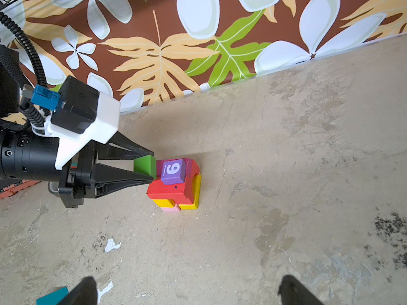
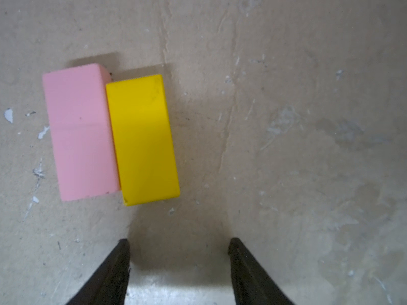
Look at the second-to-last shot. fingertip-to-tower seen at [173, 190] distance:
199 mm
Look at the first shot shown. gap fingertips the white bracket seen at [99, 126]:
137 mm
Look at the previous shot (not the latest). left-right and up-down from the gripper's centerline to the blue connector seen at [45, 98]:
Left: 106 mm and up: 61 mm
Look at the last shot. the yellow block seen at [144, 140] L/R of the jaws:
Left
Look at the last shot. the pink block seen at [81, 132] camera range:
86 mm
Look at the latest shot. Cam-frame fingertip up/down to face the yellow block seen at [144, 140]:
Up
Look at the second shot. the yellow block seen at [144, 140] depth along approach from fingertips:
17 mm
